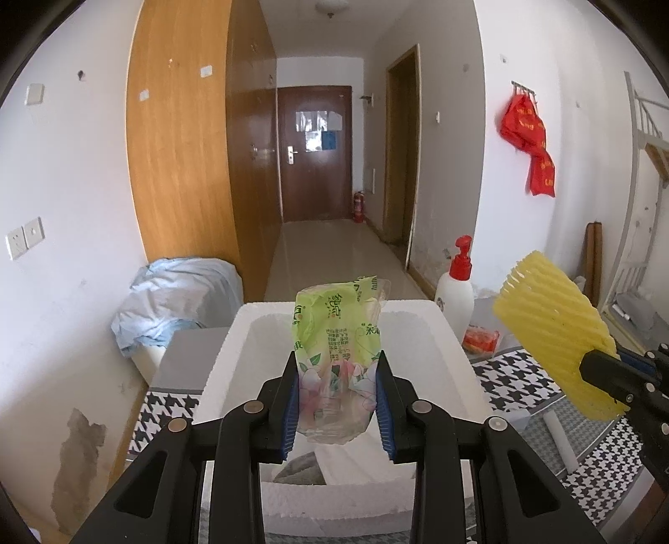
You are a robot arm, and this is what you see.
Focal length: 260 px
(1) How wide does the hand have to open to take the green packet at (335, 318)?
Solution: Just about 3.5 cm.
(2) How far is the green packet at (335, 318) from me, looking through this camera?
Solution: I'd estimate 12.2 cm.
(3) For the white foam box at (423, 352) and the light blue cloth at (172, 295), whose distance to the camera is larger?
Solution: The light blue cloth is the more distant one.
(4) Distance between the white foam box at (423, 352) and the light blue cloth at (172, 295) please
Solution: About 111.8 cm, straight-line.
